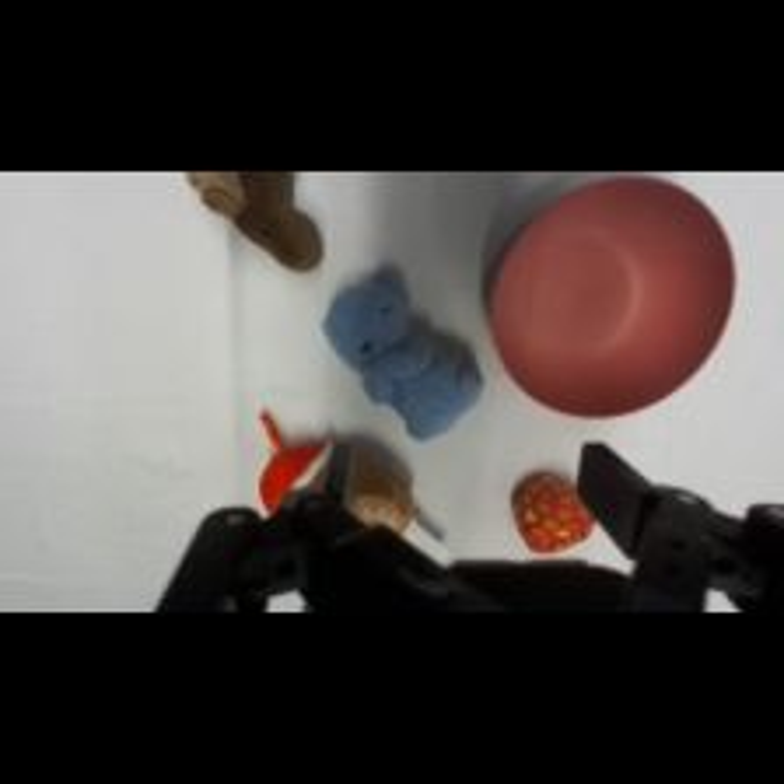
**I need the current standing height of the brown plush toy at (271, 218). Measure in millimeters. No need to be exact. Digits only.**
50

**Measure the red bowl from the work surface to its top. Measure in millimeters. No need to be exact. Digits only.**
60

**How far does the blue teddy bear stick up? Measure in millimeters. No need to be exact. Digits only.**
65

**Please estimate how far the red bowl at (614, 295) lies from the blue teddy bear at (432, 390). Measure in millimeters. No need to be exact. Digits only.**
182

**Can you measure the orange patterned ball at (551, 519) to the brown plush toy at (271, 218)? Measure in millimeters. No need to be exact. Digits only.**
341

